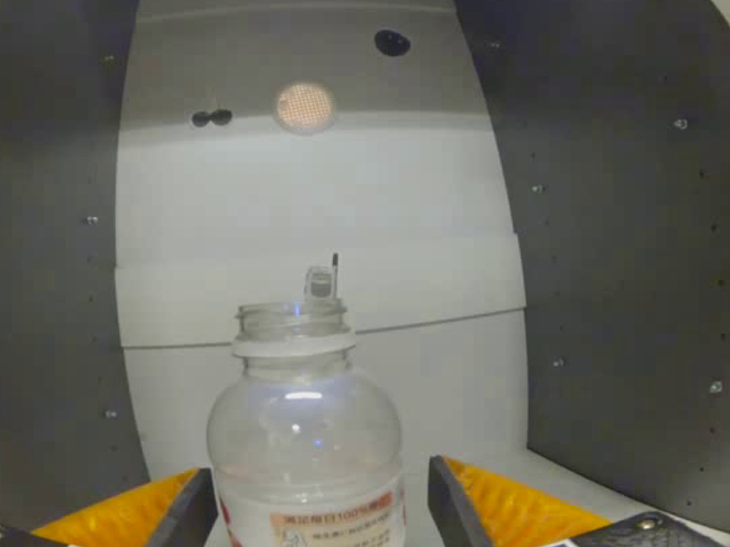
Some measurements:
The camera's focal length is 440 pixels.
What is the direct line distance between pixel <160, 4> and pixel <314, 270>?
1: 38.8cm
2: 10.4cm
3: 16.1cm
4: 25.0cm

1

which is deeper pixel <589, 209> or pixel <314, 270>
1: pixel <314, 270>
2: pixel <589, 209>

1

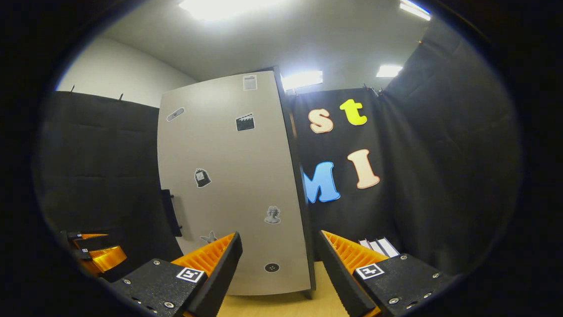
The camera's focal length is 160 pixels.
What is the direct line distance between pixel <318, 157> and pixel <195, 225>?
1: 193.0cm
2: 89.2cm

2

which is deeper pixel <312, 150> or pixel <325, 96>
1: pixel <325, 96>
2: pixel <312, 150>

1

